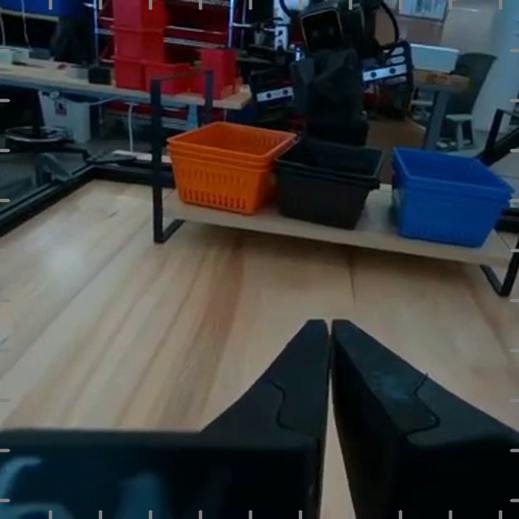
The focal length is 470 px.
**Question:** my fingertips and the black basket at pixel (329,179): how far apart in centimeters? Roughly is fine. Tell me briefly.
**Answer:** The distance separating the black basket at pixel (329,179) from the fingertips is 40cm.

